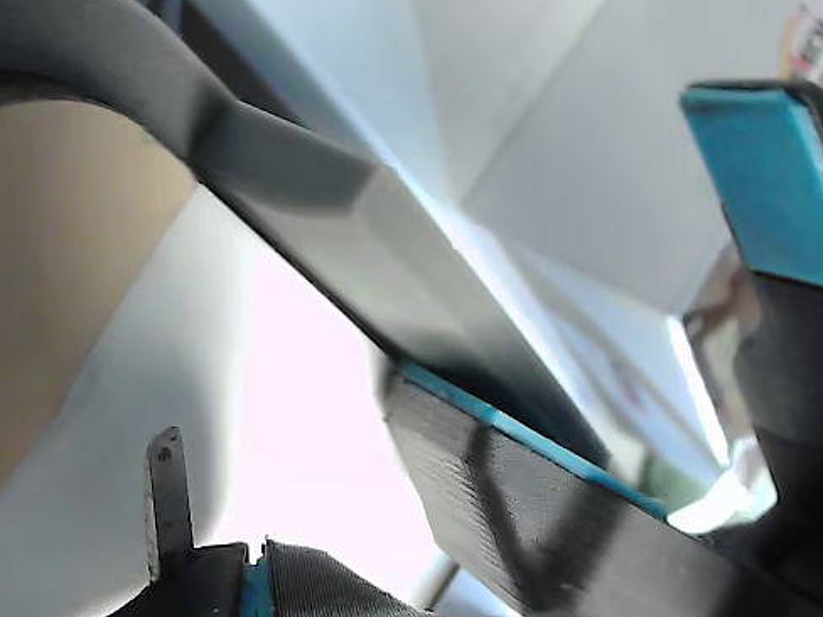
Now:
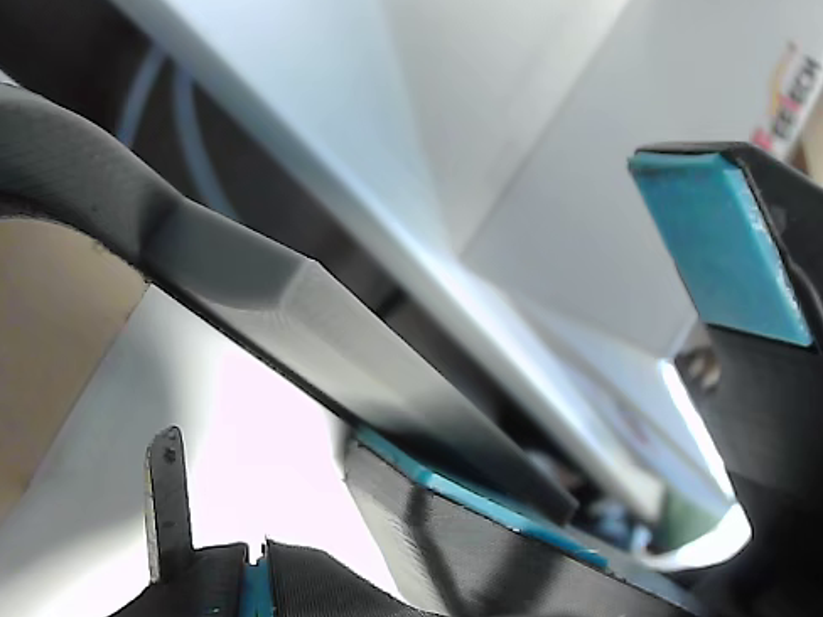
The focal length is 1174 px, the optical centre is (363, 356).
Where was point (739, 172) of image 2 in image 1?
[805, 110]
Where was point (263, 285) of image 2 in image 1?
[331, 193]
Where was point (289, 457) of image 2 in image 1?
[327, 391]
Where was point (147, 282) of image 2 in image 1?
[197, 181]
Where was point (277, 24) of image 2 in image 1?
out of view
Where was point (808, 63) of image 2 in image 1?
[819, 24]
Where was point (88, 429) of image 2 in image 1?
[123, 348]
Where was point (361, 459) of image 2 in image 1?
[408, 395]
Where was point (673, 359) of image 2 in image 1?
[681, 317]
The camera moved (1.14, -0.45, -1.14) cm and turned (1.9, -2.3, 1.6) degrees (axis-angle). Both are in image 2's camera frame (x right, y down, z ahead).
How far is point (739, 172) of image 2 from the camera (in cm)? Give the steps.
In image 1: (805, 110)
Lens distortion: too large to triangulate
Depth ≈ 14.7 cm
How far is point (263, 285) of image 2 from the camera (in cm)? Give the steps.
In image 1: (331, 193)
Lens distortion: small
With the camera's turn undone = (331, 193) rotated by (-1.9, 2.3, -1.6) degrees = (374, 233)
Parallax in x = 374 - 263 = 111 px
Pixels from centre = 374 - 363 = 11 px
Depth = (focal length × move right - pixels from centre × move ahead) / parallax = (1174 × 1.14 - 11 × (-1.14)) / 111 = (1338.36 - (-12.54)) / 111 = 1350.9 / 111 = 12.2 cm
